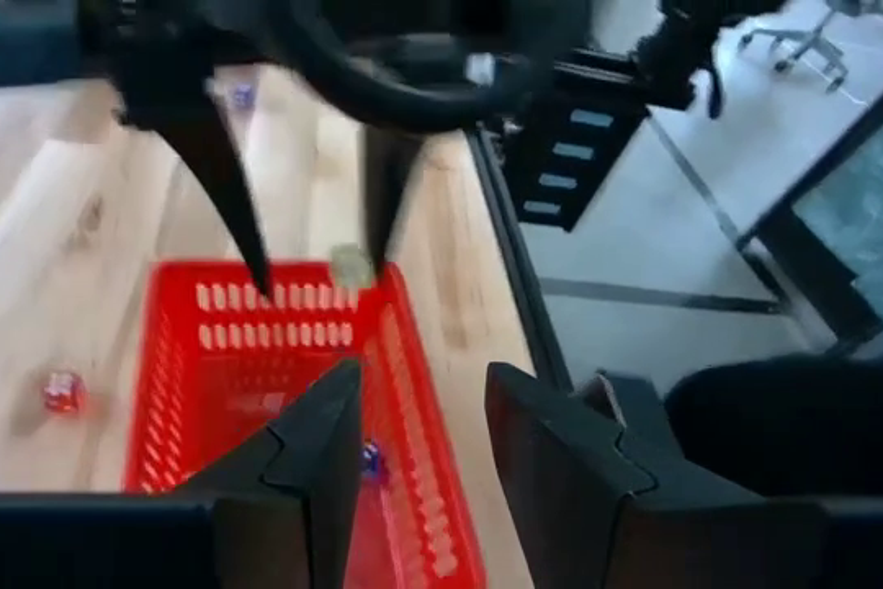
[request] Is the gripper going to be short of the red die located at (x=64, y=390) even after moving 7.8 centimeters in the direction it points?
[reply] yep
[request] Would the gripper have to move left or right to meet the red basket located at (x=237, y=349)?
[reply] Hmm, left.
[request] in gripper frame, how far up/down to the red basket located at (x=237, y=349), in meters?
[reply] For the arm to point straight at the red basket located at (x=237, y=349), its up/down shift in the tool frame is 0.061 meters down.
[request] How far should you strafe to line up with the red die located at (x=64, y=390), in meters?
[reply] Roughly 0.149 meters to the left for the red die located at (x=64, y=390).
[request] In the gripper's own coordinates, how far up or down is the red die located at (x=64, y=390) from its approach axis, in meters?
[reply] The up/down move of the end effector in its own frame that lines it up with the red die located at (x=64, y=390) is 0.063 meters down.
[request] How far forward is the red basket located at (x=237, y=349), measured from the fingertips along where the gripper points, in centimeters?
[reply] It's 14.8 centimeters.
